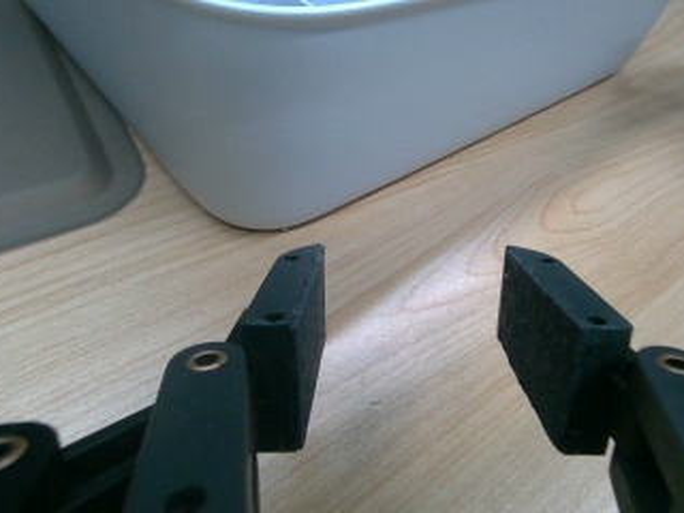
Does this frame include the flat grey-brown tray lid? Answer: yes
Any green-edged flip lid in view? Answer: no
What is the true 3D distance from point [103, 195] to point [296, 210]? Answer: roughly 6.9 cm
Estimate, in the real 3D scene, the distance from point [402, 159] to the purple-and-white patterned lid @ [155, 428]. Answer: This photo doesn't show any purple-and-white patterned lid.
